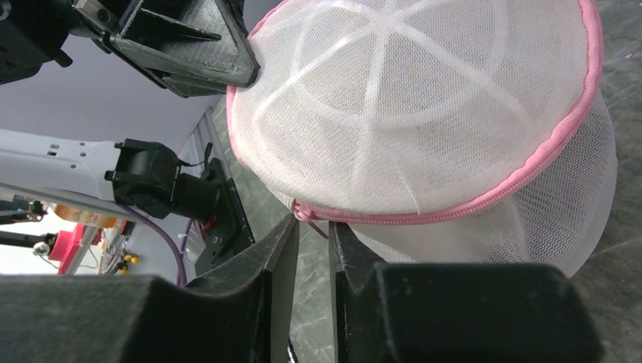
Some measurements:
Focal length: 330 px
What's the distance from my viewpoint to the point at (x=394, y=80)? 124 millimetres
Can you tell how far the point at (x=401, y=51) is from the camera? 126 millimetres
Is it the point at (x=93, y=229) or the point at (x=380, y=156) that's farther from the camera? the point at (x=93, y=229)
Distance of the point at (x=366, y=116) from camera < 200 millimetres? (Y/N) Y
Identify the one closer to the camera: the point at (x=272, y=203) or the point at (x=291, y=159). the point at (x=291, y=159)
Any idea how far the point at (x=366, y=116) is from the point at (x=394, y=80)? 17 millimetres
